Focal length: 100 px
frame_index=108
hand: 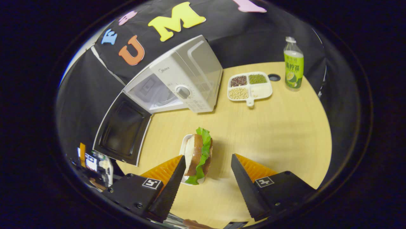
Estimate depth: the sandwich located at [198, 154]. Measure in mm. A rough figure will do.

Around 145 millimeters

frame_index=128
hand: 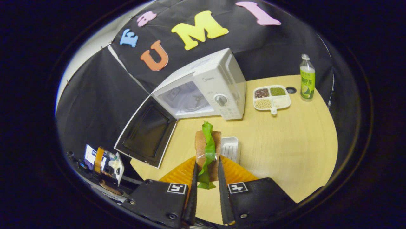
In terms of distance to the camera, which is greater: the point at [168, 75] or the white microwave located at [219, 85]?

The point at [168, 75]

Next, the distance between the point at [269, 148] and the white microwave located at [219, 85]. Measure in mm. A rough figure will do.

Around 259 millimeters

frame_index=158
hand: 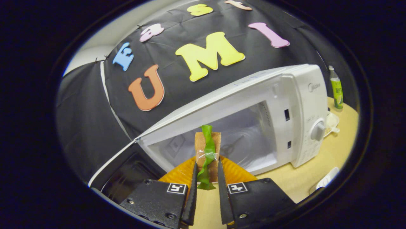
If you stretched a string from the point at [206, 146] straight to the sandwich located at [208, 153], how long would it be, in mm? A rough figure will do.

Around 10 millimeters

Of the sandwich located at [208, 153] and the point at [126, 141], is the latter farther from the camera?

Yes

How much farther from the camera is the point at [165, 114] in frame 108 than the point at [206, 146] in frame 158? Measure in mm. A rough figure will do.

355 millimeters

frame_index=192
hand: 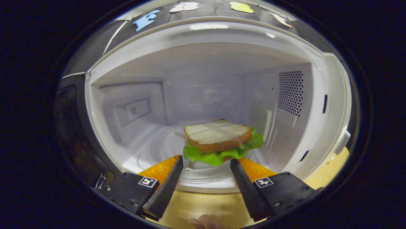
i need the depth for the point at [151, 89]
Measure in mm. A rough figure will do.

Around 271 millimeters

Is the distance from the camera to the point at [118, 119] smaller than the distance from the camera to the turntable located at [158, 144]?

Yes

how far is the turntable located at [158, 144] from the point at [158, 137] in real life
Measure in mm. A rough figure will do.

Around 41 millimeters

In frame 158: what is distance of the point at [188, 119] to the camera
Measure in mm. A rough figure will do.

Around 158 millimeters

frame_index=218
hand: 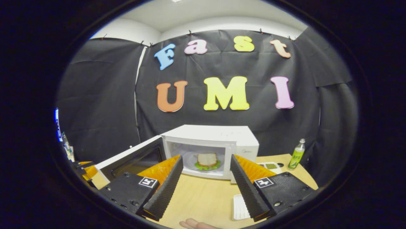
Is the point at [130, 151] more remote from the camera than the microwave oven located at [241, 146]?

No

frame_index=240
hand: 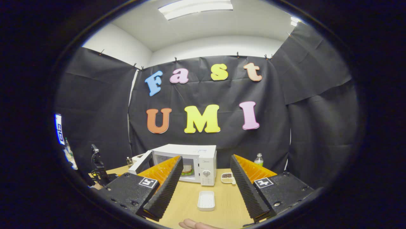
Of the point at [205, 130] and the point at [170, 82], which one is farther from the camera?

The point at [170, 82]

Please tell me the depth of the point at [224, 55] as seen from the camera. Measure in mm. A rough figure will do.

Around 995 millimeters

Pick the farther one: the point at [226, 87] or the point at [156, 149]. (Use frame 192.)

The point at [226, 87]

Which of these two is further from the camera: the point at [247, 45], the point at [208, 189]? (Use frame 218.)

The point at [247, 45]

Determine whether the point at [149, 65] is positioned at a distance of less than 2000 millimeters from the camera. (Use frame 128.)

Yes

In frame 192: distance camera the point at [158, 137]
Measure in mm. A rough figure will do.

Around 260 millimeters

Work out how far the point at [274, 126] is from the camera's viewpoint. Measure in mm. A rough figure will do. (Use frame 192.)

Around 152 millimeters

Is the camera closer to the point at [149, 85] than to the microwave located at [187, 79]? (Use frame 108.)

No

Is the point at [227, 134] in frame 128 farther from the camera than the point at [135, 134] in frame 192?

Yes

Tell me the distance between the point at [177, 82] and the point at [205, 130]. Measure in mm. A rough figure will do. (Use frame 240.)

Around 659 millimeters

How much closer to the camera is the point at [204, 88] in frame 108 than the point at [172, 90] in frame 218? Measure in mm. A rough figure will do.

517 millimeters

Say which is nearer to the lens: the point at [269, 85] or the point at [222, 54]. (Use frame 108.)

The point at [269, 85]

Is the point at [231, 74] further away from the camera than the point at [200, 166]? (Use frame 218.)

Yes

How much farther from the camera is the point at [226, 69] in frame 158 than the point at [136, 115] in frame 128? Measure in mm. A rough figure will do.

112 millimeters

